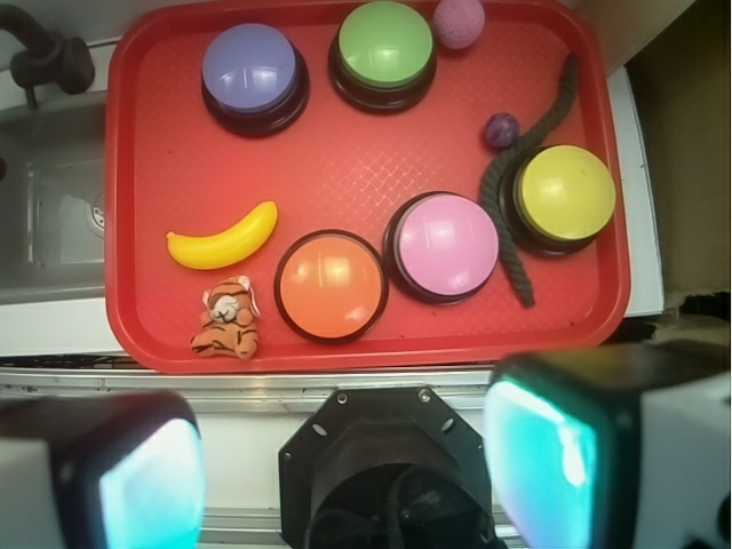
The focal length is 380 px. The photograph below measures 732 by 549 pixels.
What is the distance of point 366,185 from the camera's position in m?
0.301

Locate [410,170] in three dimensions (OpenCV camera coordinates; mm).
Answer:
(50, -87, 300)

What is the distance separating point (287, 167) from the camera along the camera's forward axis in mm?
304

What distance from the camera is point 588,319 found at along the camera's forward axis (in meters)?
0.289

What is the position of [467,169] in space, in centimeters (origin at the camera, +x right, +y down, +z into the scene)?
(9.5, -8.8, 29.9)

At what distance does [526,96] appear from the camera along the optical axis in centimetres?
30.2

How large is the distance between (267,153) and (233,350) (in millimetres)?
158

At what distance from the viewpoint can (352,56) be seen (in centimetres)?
27.2

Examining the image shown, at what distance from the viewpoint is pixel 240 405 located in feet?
0.972

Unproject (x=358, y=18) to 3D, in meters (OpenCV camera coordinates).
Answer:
(0.008, -0.196, 0.274)

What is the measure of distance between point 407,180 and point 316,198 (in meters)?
0.074

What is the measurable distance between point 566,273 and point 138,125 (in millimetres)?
375

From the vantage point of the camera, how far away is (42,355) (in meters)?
0.307

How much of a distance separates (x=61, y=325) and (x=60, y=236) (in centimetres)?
7.8

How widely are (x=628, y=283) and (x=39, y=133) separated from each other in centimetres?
52.0

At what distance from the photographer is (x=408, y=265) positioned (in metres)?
0.262

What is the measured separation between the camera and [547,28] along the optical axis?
0.301 meters

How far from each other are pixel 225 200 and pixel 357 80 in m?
0.138
